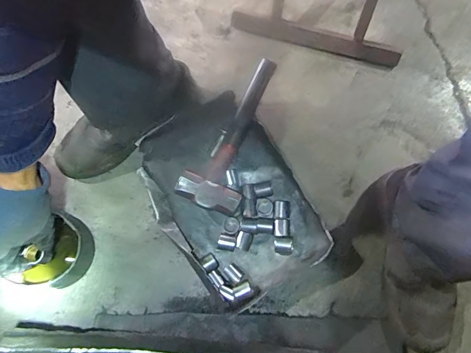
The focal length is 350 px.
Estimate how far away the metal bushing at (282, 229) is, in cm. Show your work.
Edges: (281, 219), (281, 237)
True size parallel to the image plane ≈ 2.8 cm
Size in the image = 237 - 219 = 18 px
Depth = focal length · true size / size in the image = 350 · 2.8 / 18 = 54.4 cm
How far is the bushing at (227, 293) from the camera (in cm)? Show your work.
Edges: (219, 288), (234, 298)
True size parallel to the image plane ≈ 2.6 cm
Size in the image = √((234 - 219)² + (298 - 288)²) = 18 px
Depth = focal length · true size / size in the image = 350 · 2.6 / 18 = 50.6 cm
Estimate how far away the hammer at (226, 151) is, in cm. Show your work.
Edges: (276, 64), (194, 202)
True size parallel to the image plane ≈ 26.3 cm
Size in the image = √((276 - 194)² + (202 - 64)²) = 161 px
Depth = focal length · true size / size in the image = 350 · 26.3 / 161 = 57.2 cm
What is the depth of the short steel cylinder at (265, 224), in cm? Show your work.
Edges: (256, 225), (273, 225)
True size parallel to the image plane ≈ 2.6 cm
Size in the image = 273 - 256 = 17 px
Depth = focal length · true size / size in the image = 350 · 2.6 / 17 = 53.5 cm
